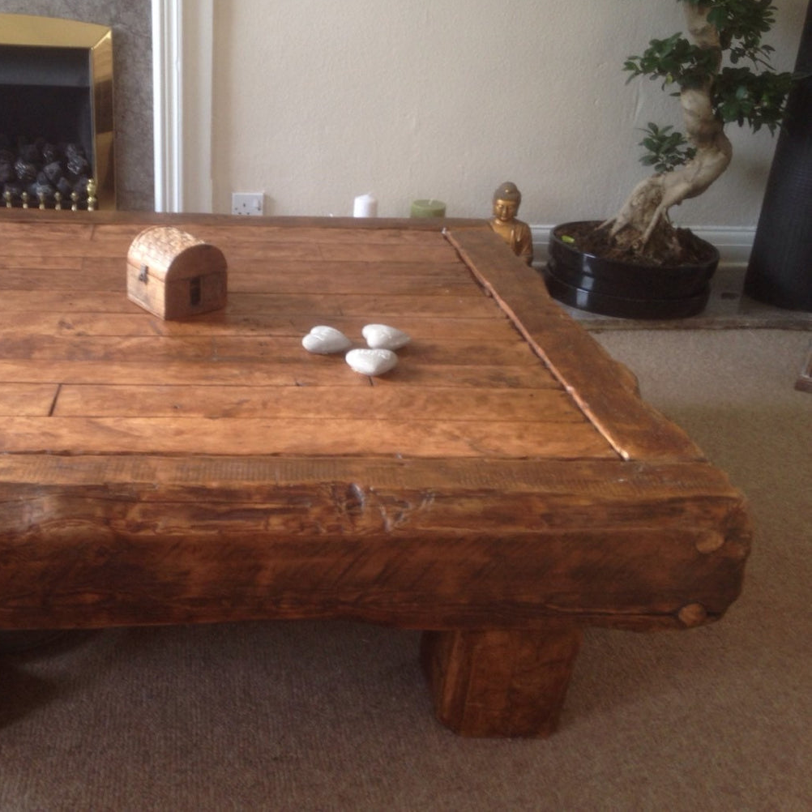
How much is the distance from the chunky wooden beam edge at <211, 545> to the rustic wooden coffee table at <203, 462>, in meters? approximately 0.10m
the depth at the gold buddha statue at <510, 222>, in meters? approximately 3.10m
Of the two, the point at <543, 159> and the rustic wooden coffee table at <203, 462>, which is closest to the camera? the rustic wooden coffee table at <203, 462>
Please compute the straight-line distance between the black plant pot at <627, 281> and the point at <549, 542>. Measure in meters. approximately 1.33m
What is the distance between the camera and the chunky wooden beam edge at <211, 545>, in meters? approximately 1.84m
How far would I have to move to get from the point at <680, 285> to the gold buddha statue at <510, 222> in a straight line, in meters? approximately 0.35m
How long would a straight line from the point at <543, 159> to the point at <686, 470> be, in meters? approximately 1.49m
